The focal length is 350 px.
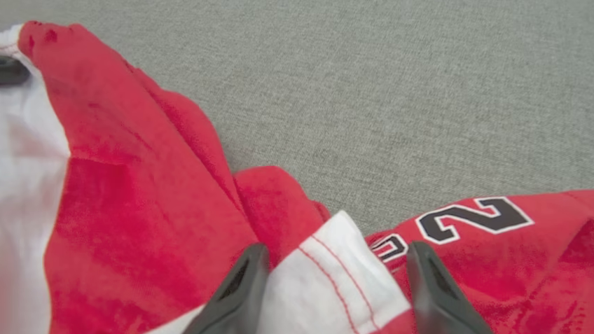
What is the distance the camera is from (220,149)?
0.480 feet

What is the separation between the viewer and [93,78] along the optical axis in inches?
5.91

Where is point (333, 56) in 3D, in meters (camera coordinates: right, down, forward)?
(0.021, -0.061, 0.203)

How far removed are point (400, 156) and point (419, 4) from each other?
0.128 metres

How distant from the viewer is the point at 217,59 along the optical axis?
21.7 centimetres

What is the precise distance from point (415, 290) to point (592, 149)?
0.383ft

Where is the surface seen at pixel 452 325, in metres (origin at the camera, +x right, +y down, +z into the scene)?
(0.034, 0.034, 0.068)

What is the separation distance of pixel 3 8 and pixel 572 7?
0.430m

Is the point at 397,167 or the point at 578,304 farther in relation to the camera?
the point at 397,167

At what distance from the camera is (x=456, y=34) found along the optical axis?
20.0 centimetres

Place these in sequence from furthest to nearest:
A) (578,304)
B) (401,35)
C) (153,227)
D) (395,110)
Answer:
(401,35) > (395,110) > (153,227) > (578,304)

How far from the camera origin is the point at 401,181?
143mm

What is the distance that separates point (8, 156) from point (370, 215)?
0.486 feet

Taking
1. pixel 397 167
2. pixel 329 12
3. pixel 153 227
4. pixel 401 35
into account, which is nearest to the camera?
pixel 153 227

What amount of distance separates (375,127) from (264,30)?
108mm

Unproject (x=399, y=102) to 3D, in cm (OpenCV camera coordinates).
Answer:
(5.0, -3.1, 17.2)

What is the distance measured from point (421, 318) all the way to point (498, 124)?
113mm

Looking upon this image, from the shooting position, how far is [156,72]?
218 mm

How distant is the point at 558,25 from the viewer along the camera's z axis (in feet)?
0.644

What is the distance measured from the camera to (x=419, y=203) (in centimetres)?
13.5

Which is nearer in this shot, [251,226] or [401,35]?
[251,226]

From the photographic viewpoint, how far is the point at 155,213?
0.424 feet

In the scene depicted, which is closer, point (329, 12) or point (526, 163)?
point (526, 163)
